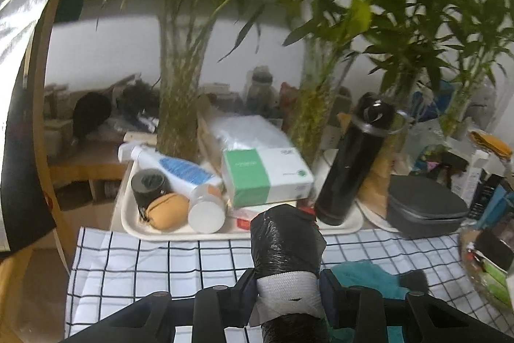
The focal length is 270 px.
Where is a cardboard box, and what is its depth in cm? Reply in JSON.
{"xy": [256, 176], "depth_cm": 40.8}
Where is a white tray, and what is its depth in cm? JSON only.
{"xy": [132, 224], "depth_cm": 36.5}
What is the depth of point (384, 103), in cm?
36.8
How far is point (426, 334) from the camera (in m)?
0.07
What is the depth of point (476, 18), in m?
0.47
